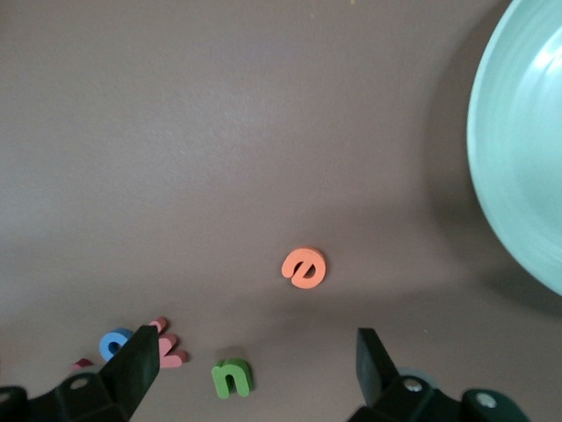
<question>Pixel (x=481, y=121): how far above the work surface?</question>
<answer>0.9 inches</answer>
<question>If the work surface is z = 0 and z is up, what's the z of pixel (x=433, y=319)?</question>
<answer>0.0 inches</answer>
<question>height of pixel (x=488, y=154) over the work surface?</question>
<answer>0.6 inches</answer>
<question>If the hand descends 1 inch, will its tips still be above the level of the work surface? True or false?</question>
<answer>True</answer>
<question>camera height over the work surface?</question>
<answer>8.3 inches</answer>
